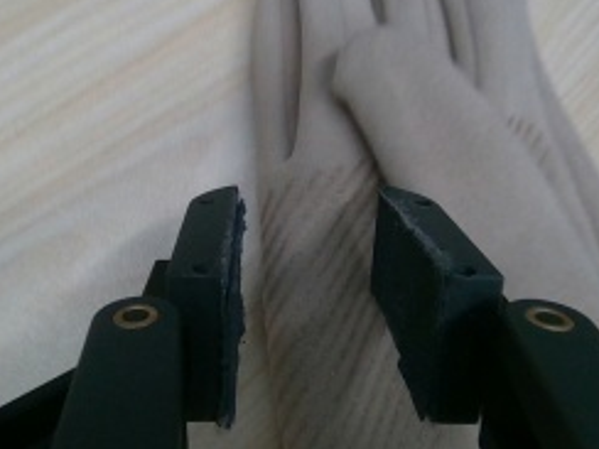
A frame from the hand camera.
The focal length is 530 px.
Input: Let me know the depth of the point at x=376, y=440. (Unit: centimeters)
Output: about 9.3 cm
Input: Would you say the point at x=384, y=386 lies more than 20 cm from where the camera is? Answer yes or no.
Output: no
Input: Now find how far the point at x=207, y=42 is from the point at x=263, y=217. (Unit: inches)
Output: about 2.4 in
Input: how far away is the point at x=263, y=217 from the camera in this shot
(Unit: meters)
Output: about 0.109 m
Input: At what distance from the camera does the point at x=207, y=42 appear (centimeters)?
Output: about 14.3 cm
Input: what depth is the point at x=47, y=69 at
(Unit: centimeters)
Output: about 13.5 cm
